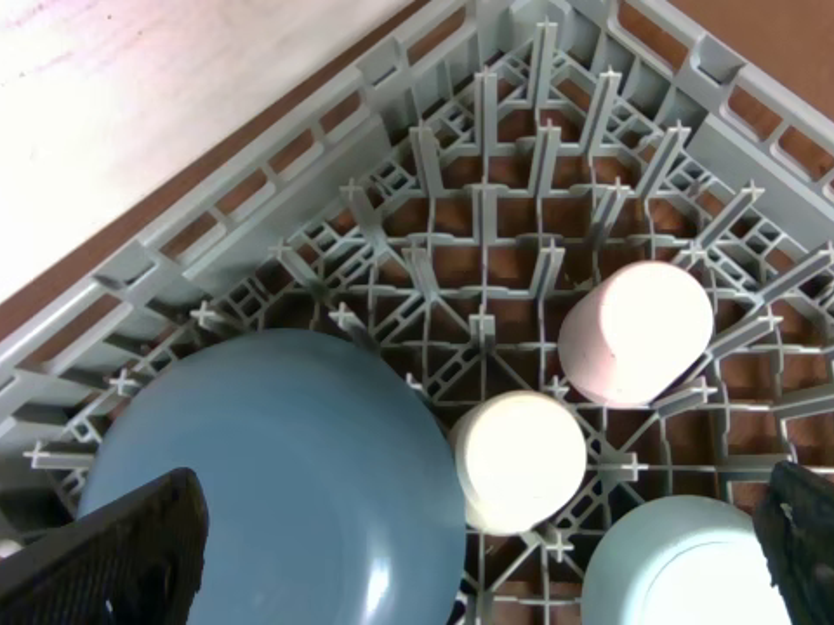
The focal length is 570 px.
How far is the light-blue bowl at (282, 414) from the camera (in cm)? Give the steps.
Physical size ~ 17.0 cm
Edges: (91, 477), (456, 477)
Size in pixels = 456 - 91 = 365 px
Distance = focal length * physical size / size in pixels = 570 * 17.0 / 365 = 26.5 cm
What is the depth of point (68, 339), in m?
0.32
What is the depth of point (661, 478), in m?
0.34
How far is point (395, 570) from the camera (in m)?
0.24
